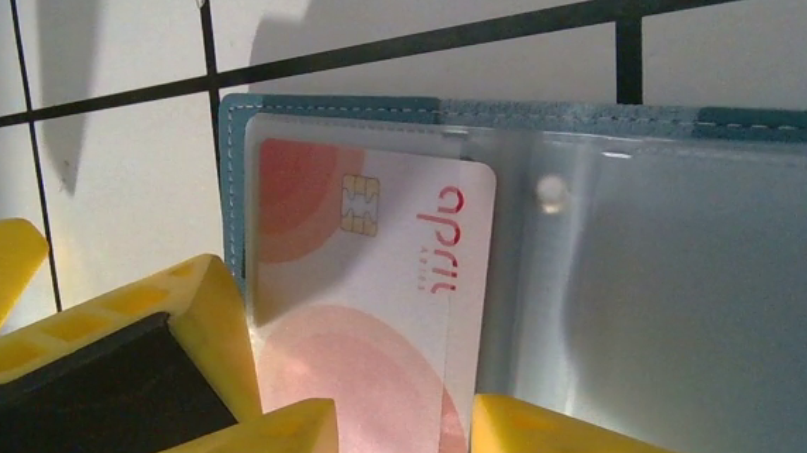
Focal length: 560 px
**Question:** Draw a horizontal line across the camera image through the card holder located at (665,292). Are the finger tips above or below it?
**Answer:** In the camera image, the finger tips are below the card holder located at (665,292).

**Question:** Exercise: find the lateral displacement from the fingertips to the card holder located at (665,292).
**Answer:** 43 mm to the right or so.

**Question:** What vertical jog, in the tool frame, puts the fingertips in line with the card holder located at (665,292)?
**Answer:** You'd move 22 mm up.

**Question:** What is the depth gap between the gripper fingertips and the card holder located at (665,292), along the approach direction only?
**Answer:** 8 mm more.

